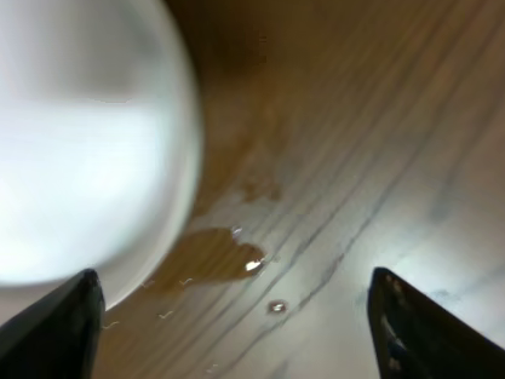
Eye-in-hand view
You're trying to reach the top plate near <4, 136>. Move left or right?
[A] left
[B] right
[A]
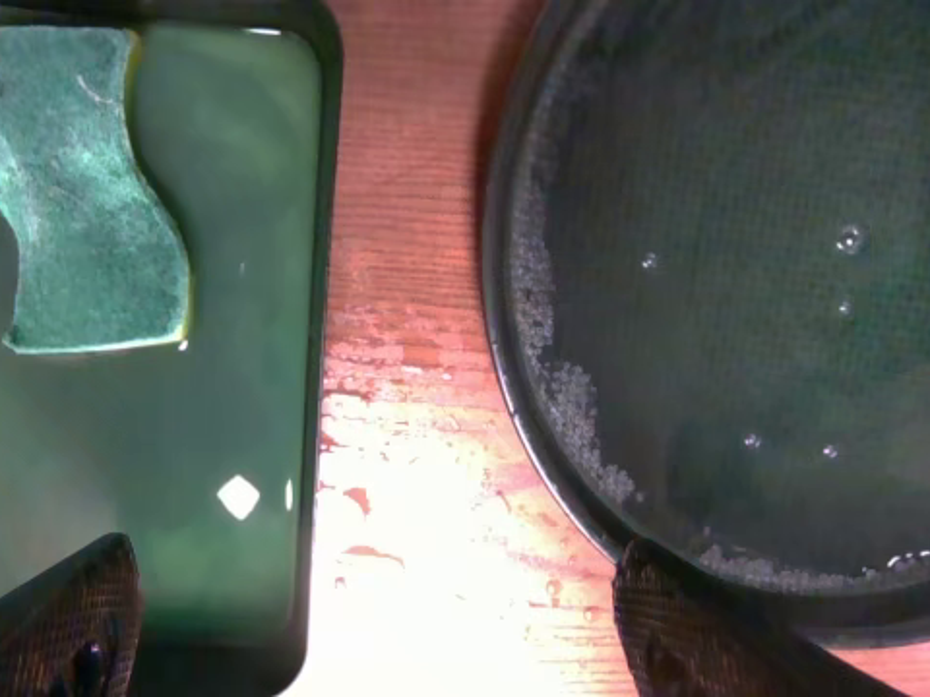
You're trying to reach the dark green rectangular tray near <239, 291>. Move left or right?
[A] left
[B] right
[A]
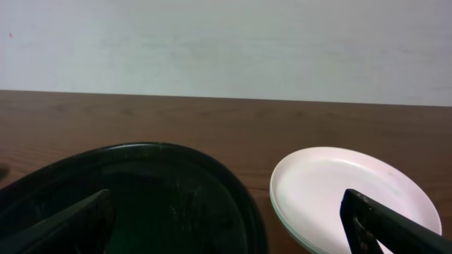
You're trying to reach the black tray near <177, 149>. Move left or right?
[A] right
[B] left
[B]
